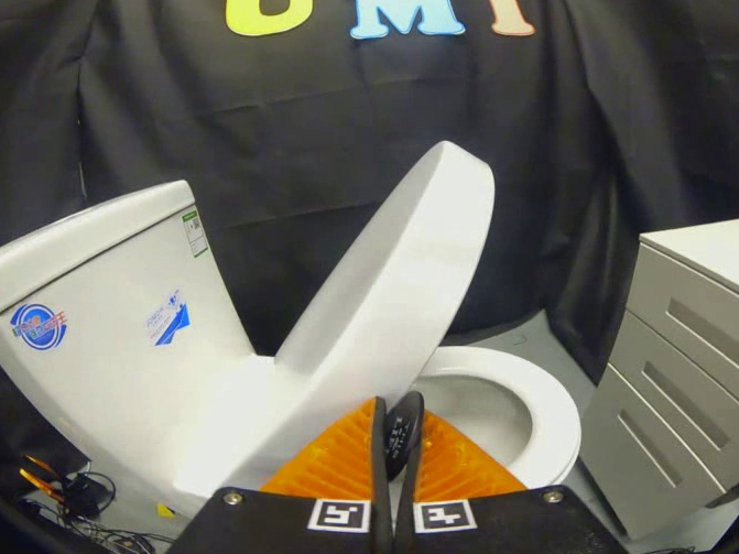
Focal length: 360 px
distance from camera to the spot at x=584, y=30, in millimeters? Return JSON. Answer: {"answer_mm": 763}
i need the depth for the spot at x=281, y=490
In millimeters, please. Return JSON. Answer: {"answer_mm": 86}
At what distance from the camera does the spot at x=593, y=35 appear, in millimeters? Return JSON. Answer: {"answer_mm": 745}
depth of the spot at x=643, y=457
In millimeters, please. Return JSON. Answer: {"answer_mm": 326}
